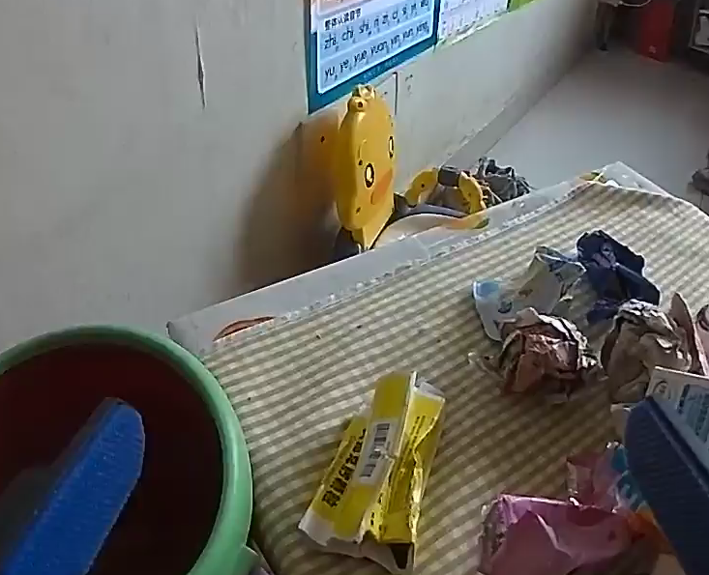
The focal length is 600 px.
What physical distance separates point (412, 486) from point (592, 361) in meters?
0.149

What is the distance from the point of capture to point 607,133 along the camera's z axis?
5.553 feet

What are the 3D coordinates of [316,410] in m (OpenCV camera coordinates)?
(-0.026, 0.083, 0.398)

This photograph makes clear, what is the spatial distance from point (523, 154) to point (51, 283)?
132.0cm

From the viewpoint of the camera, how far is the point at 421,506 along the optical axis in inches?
13.62

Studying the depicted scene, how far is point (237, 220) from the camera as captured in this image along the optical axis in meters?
0.812

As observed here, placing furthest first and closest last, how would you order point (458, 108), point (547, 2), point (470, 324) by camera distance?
point (547, 2), point (458, 108), point (470, 324)

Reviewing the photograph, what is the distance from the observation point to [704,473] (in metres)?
0.081

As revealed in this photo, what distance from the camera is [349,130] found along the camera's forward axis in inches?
32.31

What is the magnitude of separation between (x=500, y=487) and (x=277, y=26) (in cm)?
60.9

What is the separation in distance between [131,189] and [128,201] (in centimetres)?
1.4

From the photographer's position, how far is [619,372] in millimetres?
390

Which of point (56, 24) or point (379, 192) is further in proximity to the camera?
point (379, 192)

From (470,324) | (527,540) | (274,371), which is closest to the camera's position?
(527,540)

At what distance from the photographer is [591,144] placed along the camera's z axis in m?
1.634

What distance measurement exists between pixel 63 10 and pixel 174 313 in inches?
16.86

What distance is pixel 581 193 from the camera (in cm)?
58.7

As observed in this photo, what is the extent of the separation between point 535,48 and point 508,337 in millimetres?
1484

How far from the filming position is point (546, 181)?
146.9 centimetres

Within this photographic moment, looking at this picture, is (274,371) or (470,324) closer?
(274,371)

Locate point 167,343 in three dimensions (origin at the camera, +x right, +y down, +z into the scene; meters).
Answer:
(-0.127, 0.039, 0.391)

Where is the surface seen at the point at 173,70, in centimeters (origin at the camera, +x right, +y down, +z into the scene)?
(-20.0, -23.3, 59.8)

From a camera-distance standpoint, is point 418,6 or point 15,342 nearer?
point 15,342
